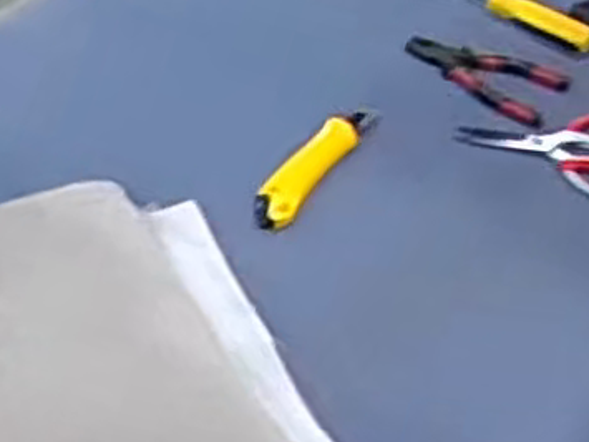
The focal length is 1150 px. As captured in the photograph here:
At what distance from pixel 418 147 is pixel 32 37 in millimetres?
428

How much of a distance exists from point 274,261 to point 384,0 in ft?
1.213

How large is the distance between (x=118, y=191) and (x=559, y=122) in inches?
15.62

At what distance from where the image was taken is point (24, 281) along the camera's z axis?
2.764 ft

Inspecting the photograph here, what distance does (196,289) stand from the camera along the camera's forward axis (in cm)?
86.6

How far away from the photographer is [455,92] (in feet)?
3.444

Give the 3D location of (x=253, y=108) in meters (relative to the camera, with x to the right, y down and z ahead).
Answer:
(-0.042, -0.115, 1.191)

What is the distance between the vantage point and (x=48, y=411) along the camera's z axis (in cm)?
76.1

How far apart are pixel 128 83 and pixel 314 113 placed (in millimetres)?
201

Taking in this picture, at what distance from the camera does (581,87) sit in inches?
41.54

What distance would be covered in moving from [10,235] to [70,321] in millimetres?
100

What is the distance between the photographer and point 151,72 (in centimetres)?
119.5

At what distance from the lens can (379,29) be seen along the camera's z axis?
3.677ft

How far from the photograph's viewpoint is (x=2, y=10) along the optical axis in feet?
5.697

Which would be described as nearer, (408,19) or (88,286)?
(88,286)

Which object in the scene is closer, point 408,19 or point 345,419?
point 345,419

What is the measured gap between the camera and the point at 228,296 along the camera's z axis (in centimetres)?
86.9

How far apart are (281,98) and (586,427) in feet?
1.624

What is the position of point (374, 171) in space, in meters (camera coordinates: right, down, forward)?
(0.068, -0.042, 0.984)

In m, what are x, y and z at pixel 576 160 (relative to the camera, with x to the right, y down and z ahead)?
(0.246, -0.053, 0.990)
